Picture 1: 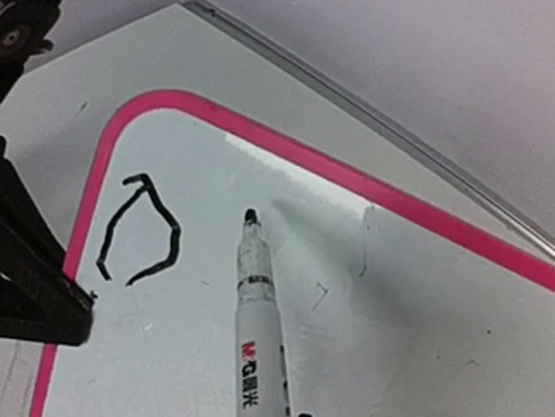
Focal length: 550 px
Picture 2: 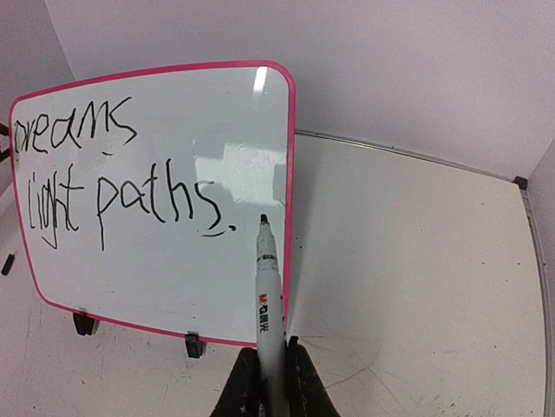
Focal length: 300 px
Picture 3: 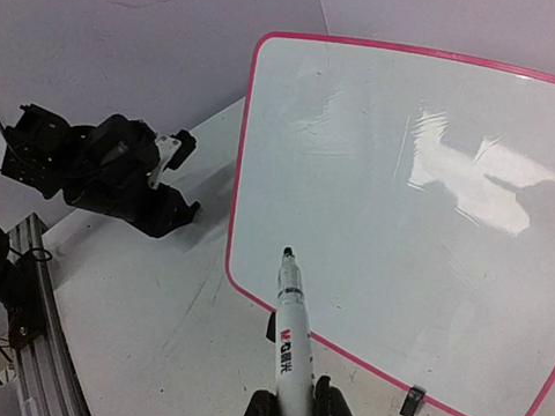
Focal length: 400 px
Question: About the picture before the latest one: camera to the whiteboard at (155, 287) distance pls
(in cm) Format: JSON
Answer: {"answer_cm": 29.1}

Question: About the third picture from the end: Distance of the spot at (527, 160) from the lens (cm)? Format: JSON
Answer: {"answer_cm": 48.1}

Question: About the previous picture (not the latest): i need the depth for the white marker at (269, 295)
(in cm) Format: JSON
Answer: {"answer_cm": 10.2}

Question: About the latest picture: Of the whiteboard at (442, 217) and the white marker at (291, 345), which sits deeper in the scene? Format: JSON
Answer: {"answer": "whiteboard"}

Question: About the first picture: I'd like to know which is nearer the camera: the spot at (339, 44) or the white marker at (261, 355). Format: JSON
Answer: {"answer": "white marker at (261, 355)"}

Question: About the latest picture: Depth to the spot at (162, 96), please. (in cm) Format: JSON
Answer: {"answer_cm": 73.5}

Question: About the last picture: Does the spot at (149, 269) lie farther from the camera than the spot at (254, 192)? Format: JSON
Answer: {"answer": true}

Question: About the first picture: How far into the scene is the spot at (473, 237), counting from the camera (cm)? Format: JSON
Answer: {"answer_cm": 14.5}

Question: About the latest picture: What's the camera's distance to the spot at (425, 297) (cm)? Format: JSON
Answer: {"answer_cm": 29.7}

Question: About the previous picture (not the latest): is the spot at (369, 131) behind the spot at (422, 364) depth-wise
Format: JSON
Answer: {"answer": true}

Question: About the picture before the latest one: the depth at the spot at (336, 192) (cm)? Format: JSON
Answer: {"answer_cm": 45.5}

